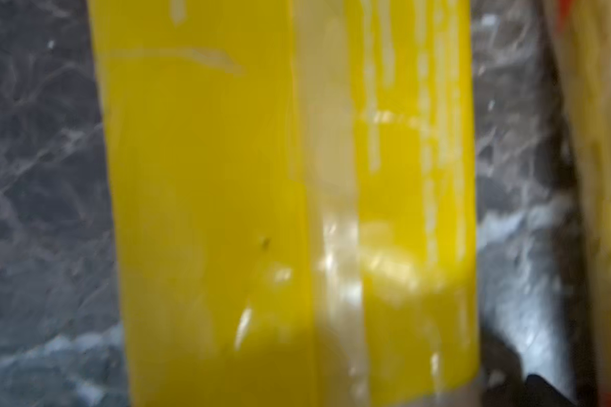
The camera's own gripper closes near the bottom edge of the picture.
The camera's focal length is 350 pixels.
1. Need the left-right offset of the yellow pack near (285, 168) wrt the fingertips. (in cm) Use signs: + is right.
-1
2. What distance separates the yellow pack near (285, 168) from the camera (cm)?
6
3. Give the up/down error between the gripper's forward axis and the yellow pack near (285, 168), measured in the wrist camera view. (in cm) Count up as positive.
+6
